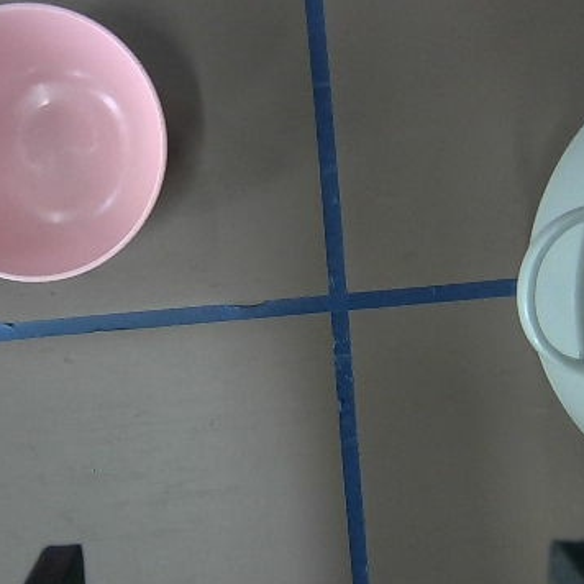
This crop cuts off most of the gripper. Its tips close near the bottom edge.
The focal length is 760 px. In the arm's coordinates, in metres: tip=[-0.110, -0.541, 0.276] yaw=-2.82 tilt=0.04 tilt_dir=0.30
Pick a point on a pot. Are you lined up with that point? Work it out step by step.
Pot: pixel (583, 269)
Going straight down, the gripper lands at: (294, 338)
Offset right in the picture ≈ 0.123 m
Offset up in the picture ≈ 0.047 m
Picture right, in the arm's axes = (cos(yaw), sin(yaw)) = (cos(-2.82), sin(-2.82)) = (-0.949, -0.316)
Picture up, in the arm's axes = (-sin(yaw), cos(yaw)) = (0.316, -0.949)
Move = offset right · picture right + offset up · picture up = 0.123 · (-0.949, -0.316) + 0.047 · (0.316, -0.949) = (-0.102, -0.083) m
Goal = tip + move = (-0.110, -0.541) + (-0.102, -0.083) = (-0.212, -0.624) m
Length of the move = √((-0.102)² + (-0.083)²) = 0.132 m
Lined up (within 0.02 m)? 0.132 ≥ 0.02, so no
